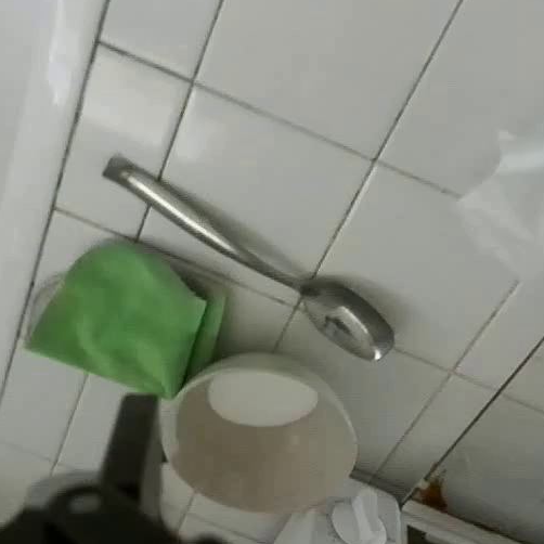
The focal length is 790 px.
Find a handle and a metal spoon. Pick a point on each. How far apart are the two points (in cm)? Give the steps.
Handle: at (122, 172), depth ≈ 47.4 cm
Metal spoon: at (345, 316), depth ≈ 49.0 cm
Difference in the image plane ≈ 16.0 cm
Depth difference = 49.0 − 47.4 = 1.6 cm
Total distance = √(difference in the image plane² + depth difference²) = √(16.0² + 1.6²) = 16.1 cm
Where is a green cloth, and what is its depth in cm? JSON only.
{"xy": [118, 324], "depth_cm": 52.0}
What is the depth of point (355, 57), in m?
0.42
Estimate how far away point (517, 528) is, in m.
0.60
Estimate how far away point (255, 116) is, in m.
0.45
